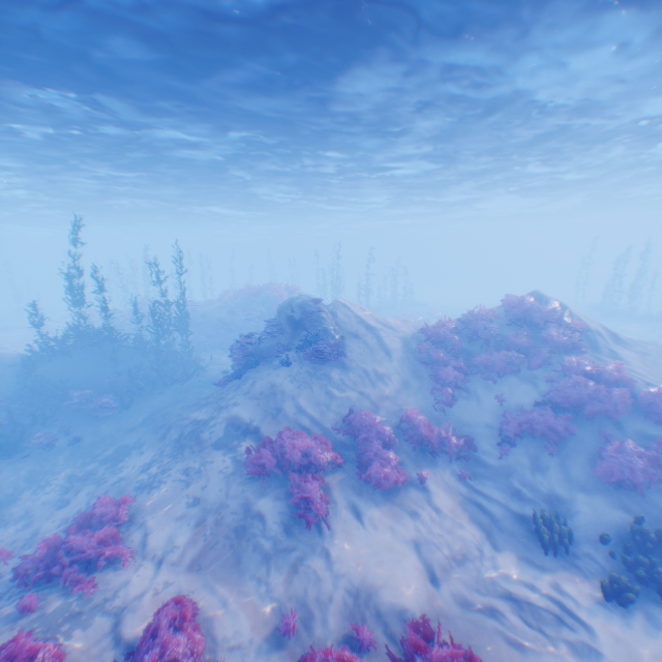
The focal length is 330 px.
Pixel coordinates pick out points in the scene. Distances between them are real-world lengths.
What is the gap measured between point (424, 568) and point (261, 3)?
14.3m

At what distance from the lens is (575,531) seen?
8695 mm

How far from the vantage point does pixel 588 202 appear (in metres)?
41.0

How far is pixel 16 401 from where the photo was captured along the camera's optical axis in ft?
51.2

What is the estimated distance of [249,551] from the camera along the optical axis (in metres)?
7.59

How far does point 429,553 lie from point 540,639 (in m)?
2.39

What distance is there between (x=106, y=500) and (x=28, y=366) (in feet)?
38.6

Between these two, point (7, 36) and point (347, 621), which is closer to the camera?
point (347, 621)

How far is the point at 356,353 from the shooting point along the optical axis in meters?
13.7

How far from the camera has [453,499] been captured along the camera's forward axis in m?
9.64

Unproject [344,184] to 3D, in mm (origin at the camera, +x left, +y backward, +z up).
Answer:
(-1190, -28203, 12471)

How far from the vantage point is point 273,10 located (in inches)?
337

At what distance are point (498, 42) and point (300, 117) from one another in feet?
26.6

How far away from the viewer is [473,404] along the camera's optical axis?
12562 mm

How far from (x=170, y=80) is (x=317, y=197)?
22555 millimetres

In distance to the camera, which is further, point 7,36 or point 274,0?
point 7,36

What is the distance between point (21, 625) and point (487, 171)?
31.1 metres

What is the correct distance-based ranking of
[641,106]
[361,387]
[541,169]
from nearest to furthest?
1. [361,387]
2. [641,106]
3. [541,169]

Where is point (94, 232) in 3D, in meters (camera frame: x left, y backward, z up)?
(43.60, -61.06, 18.22)

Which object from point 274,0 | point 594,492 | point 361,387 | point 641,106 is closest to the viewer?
point 274,0

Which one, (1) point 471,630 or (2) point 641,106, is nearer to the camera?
(1) point 471,630

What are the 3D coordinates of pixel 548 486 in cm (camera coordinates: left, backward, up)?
(-651, -989, -465)

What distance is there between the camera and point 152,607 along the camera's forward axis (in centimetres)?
648
